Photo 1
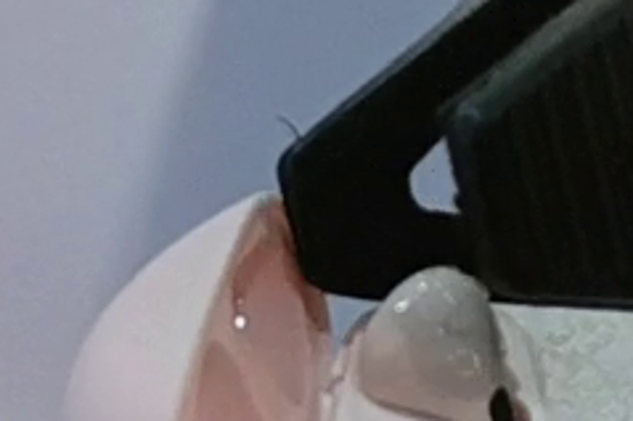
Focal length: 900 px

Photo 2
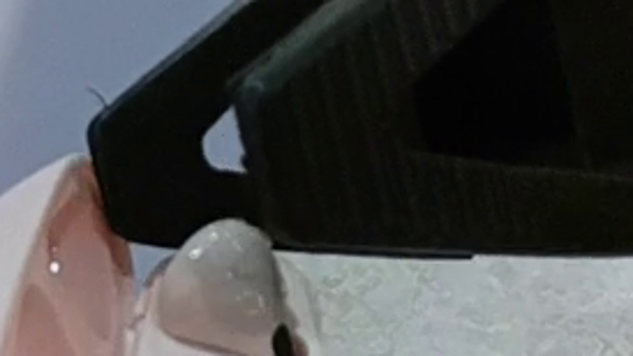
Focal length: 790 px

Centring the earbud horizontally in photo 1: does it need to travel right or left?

left

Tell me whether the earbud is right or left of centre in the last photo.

left

